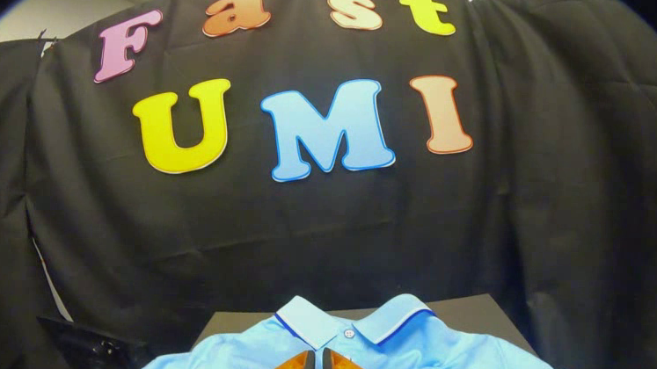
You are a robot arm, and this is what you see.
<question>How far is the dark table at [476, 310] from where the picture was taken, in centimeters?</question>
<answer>29.0 cm</answer>
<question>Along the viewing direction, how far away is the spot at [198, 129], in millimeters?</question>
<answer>804 mm</answer>
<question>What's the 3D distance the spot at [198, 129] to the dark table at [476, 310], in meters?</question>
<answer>0.858 m</answer>
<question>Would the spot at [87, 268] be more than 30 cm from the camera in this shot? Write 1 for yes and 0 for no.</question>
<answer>1</answer>
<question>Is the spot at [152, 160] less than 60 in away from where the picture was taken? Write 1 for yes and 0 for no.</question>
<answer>1</answer>
